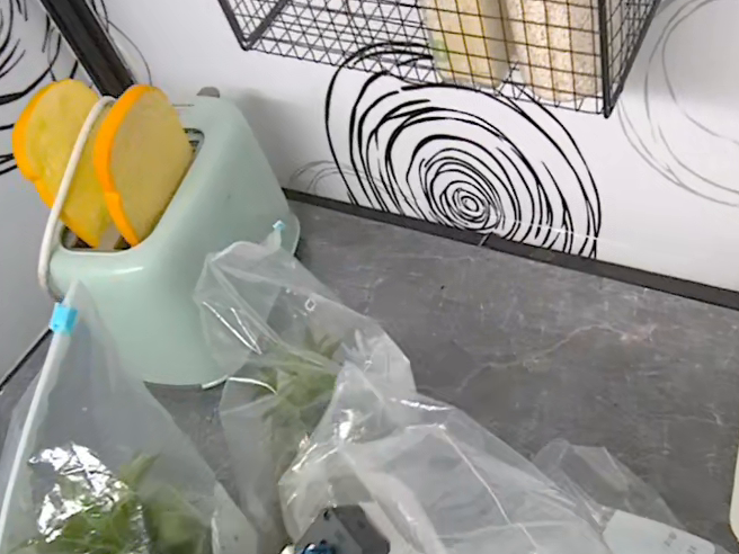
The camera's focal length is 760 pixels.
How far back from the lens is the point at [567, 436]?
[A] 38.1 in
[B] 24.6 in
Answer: B
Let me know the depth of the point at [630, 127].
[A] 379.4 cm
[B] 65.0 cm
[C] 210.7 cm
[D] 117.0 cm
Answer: B
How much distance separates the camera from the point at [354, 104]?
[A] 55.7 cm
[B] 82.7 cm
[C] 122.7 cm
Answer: B
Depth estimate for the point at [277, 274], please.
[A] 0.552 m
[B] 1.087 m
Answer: A
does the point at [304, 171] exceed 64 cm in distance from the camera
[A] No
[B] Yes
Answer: B
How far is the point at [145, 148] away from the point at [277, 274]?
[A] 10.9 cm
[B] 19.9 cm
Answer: B
